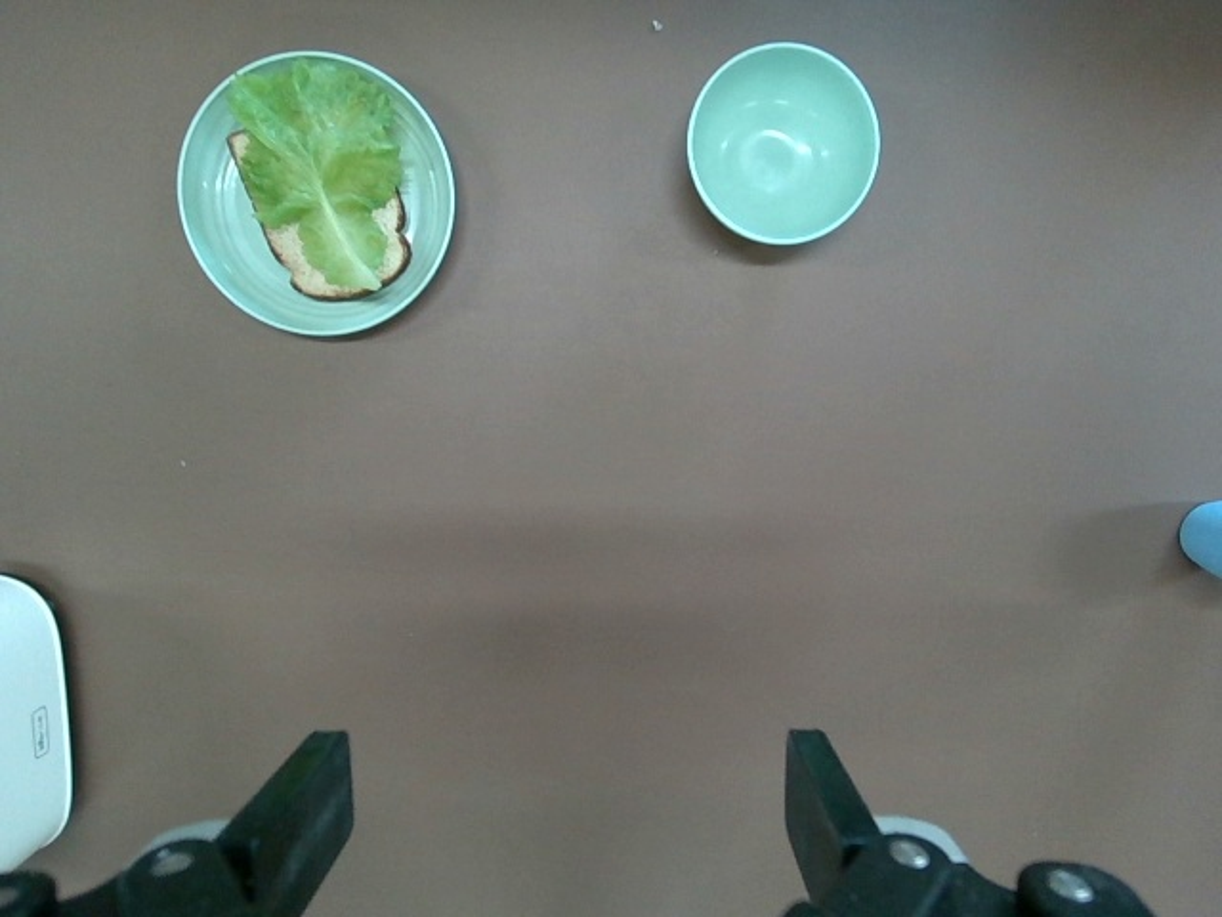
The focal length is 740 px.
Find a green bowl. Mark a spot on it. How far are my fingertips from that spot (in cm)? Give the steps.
Where the fingertips would meet: pixel (570, 746), depth ≈ 16.4 cm
Green bowl: pixel (783, 128), depth ≈ 54.3 cm
Ahead = object depth − fingertip depth = 54.3 − 16.4 = 37.9 cm
Right of the fingertips ≈ 13.3 cm
Down from the fingertips ≈ -31.1 cm
Distance = √(ahead² + right² + down²) = √(37.9² + 13.3² + (-31.1)²) = 50.8 cm
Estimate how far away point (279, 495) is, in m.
0.585
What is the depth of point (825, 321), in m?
0.579
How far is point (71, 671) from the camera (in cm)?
60.1
